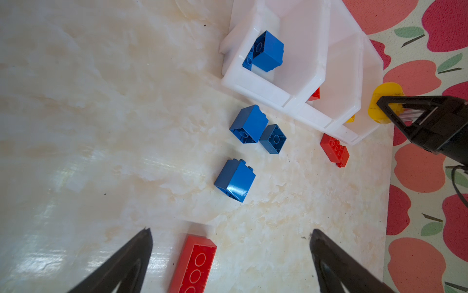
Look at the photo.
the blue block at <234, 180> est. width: 4.2 cm
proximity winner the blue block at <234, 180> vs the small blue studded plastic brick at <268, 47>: The blue block
